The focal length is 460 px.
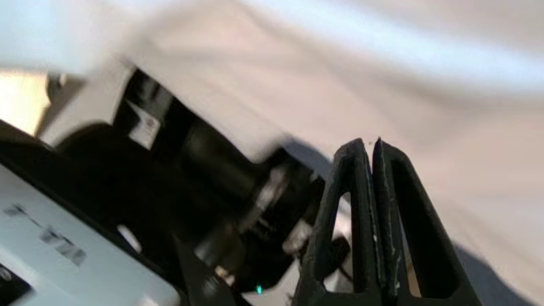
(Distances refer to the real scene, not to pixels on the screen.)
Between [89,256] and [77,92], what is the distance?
46.8 centimetres

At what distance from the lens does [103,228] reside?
359mm

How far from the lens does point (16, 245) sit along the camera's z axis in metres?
0.32

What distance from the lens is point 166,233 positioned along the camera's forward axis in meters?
0.40

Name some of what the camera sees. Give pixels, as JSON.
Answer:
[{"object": "white cloth", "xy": [441, 56]}]

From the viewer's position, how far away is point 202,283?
0.36 meters

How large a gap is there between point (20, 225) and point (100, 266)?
60mm

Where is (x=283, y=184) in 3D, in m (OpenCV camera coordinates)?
(0.017, 0.043, 0.628)

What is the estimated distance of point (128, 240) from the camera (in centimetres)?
35.3

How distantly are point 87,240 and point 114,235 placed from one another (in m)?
0.02

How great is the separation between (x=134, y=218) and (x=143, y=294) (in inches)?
3.06

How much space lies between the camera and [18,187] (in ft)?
1.18

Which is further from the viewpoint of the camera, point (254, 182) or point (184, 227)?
point (254, 182)

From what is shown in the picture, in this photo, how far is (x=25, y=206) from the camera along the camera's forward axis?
35.0 cm

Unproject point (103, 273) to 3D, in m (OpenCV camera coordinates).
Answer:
(-0.116, 0.084, 0.331)

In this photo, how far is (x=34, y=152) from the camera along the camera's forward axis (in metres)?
0.40
